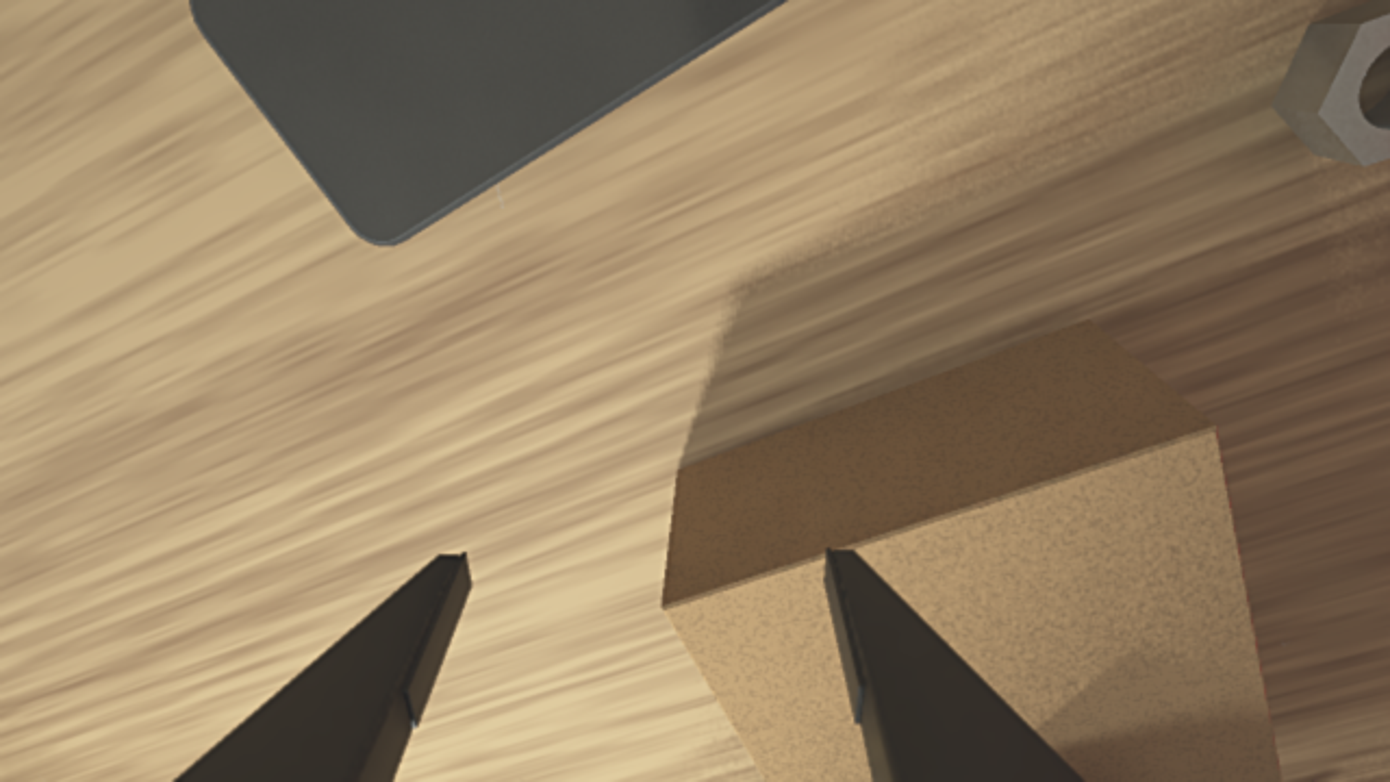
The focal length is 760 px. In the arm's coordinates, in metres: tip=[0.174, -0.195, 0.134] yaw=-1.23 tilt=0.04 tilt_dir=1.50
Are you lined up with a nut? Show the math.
Nut: at (1332, 85)
Spot straight below the gripper: (680, 347)
Gap right in the image ≈ 0.149 m
Gap up in the image ≈ 0.070 m
Image right, in the arm's axes = (cos(yaw), sin(yaw)) = (cos(-1.23), sin(-1.23)) = (0.334, -0.942)
Image up, in the arm's axes = (-sin(yaw), cos(yaw)) = (0.942, 0.334)
Move = gap right × image right + gap up × image up = 0.149 × (0.334, -0.942) + 0.070 × (0.942, 0.334) = (0.116, -0.117) m
New position = tip + move = (0.174, -0.195) + (0.116, -0.117) = (0.290, -0.312) m
Length of the move = √(0.116² + (-0.117)²) = 0.165 m
Lined up (within 0.02 m)? 0.165 ≥ 0.02, so no
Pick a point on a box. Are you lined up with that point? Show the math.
Box: at (1002, 550)
Spot straight below the gripper: (680, 347)
Gap right in the image ≈ 0.076 m
Gap up in the image ≈ -0.023 m
Image right, in the arm's axes = (cos(yaw), sin(yaw)) = (cos(-1.23), sin(-1.23)) = (0.334, -0.942)
Image up, in the arm's axes = (-sin(yaw), cos(yaw)) = (0.942, 0.334)
Move = gap right × image right + gap up × image up = 0.076 × (0.334, -0.942) + (-0.023) × (0.942, 0.334) = (0.004, -0.079) m
New position = tip + move = (0.174, -0.195) + (0.004, -0.079) = (0.178, -0.274) m
Length of the move = √(0.004² + (-0.079)²) = 0.079 m
Lined up (within 0.02 m)? 0.079 ≥ 0.02, so no
